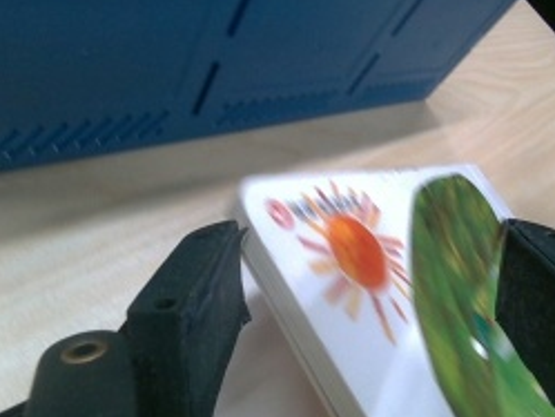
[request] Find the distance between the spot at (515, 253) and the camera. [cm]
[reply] approx. 8.9 cm
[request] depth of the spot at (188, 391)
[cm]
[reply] approx. 6.8 cm
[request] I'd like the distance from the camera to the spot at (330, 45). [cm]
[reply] approx. 18.4 cm
